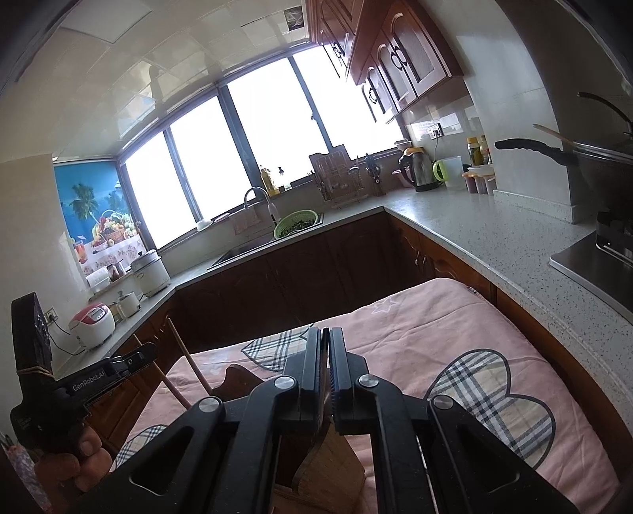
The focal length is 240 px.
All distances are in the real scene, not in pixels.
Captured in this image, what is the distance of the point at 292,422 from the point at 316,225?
4.048 feet

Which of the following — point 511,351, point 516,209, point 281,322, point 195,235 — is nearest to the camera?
point 511,351

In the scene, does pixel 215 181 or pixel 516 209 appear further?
pixel 215 181

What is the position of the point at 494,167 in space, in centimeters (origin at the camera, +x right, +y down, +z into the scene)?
(55.3, -32.7, 57.5)

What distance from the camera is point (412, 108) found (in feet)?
4.010

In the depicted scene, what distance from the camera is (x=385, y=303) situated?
0.475 m

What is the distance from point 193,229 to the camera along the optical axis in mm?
1823

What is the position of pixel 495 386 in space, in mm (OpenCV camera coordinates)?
(203, 134, 204)

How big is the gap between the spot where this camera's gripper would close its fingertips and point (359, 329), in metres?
0.320

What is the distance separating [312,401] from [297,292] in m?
1.296

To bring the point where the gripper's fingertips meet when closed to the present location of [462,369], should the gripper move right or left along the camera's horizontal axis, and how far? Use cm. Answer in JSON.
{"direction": "right", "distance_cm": 18.2}

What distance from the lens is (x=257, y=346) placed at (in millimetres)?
490

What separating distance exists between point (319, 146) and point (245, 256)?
1.016m

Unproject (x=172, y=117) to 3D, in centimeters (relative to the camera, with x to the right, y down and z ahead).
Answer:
(-128.1, -132.6, 150.0)

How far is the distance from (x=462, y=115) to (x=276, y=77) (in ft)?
4.737

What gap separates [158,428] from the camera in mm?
314

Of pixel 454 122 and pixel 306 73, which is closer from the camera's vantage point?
pixel 454 122

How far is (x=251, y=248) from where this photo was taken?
57.89 inches

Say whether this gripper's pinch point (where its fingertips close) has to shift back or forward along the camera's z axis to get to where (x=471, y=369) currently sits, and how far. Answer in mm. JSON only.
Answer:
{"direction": "forward", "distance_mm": 118}

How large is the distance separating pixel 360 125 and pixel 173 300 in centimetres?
180.2

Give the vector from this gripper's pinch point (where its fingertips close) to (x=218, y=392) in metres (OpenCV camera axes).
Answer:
(-0.097, 0.078, 0.066)

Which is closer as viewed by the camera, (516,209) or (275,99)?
(516,209)

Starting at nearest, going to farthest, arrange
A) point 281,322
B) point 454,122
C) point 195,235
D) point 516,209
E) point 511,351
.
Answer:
1. point 511,351
2. point 516,209
3. point 454,122
4. point 281,322
5. point 195,235

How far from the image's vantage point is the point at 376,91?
1.112m

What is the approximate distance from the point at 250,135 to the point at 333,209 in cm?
90.7

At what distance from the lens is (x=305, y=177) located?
1657 mm

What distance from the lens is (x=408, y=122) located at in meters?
1.417
